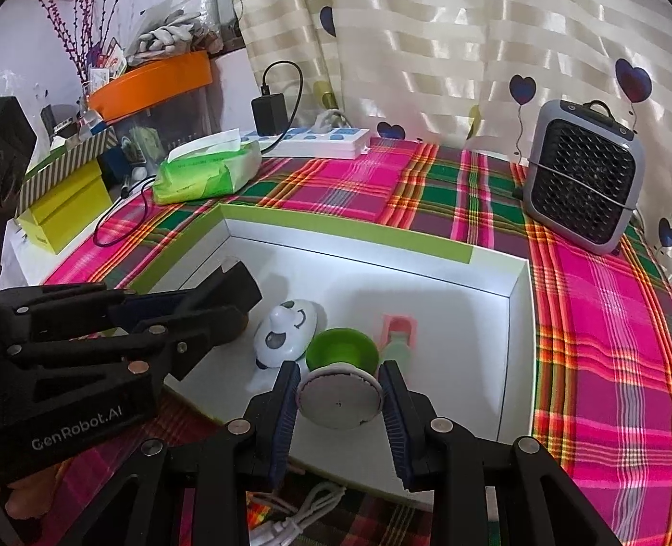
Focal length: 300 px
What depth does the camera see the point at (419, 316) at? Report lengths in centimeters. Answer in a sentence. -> Looking through the camera, the point at (419, 316) is about 17.6 centimeters away.
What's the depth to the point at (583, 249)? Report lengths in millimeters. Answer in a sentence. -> The point at (583, 249) has a depth from the camera of 218 millimeters.
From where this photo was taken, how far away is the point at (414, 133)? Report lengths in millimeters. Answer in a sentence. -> From where the picture was taken, the point at (414, 133) is about 425 millimeters away.
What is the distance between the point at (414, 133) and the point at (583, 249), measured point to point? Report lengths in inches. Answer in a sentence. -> The actual distance between the point at (414, 133) and the point at (583, 249) is close to 12.2 inches.
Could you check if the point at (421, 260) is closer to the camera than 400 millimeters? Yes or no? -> Yes.
